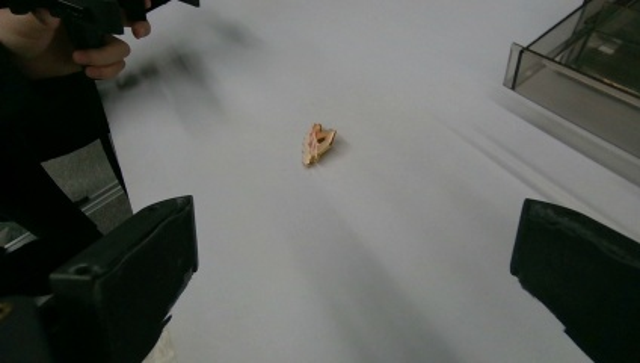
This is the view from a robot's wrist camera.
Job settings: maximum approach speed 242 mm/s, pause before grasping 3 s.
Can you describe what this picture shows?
A small tan and orange-brown object lies on a plain white surface between two black gripper jaws, with a clear plastic container at the upper right and a person's hand holding something black at the upper left.
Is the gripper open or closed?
It is open.
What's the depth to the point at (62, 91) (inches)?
about 13.8 inches
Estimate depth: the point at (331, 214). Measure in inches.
about 8.6 inches
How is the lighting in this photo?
The lighting is rather dim and soft, with faint shadows on the white surface.
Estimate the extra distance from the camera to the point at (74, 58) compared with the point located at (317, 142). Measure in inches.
about 2.9 inches
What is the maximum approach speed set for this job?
The maximum approach speed is 242 mm/s.
